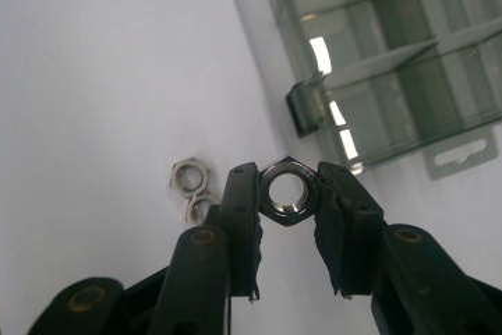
Work out how far the small metal nut at column 190, row 164 is from the camera's viewpoint. (Unit: cm) Tell me briefly.
Somewhere near 17.0 cm.
Find the true width of the small metal nut at column 190, row 164. (Unit: cm) Tell me briefly.
About 2.0 cm across.
